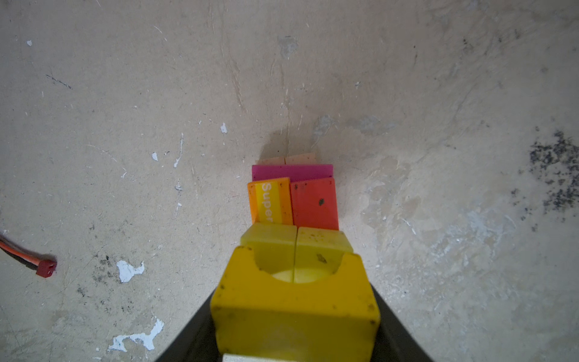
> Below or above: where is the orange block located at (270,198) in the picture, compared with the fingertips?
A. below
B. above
B.
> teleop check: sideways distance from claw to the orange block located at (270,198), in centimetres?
1.1 centimetres left
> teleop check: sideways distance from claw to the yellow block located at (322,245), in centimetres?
1.9 centimetres right
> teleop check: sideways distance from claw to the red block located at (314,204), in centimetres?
1.8 centimetres right
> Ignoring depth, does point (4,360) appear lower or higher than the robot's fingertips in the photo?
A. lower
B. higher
A.
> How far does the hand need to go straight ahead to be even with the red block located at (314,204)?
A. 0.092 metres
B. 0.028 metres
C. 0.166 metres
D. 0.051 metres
D.
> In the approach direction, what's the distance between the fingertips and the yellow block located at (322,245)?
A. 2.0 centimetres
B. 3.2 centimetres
A.
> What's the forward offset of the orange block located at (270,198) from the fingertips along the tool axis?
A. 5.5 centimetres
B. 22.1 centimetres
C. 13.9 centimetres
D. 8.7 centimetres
A.
